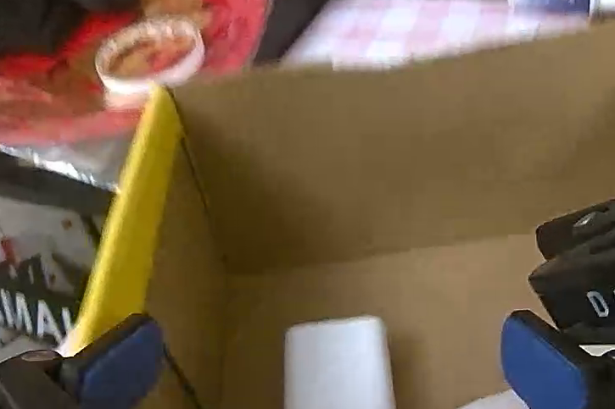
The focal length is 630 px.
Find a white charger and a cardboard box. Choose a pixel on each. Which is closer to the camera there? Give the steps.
White charger: at (338, 389), depth ≈ 23.3 cm
Cardboard box: at (417, 169), depth ≈ 28.5 cm
Depths: 23.3 < 28.5
Closer: white charger
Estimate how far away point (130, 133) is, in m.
0.384
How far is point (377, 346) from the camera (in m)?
0.247
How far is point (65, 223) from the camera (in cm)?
112.7
